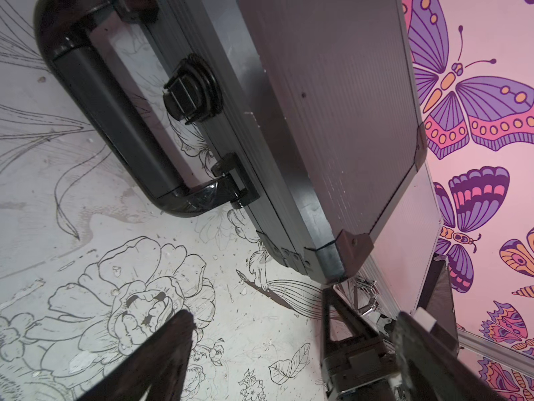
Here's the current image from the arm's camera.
- tool tip to the handle, distance please
- around 18.6 cm
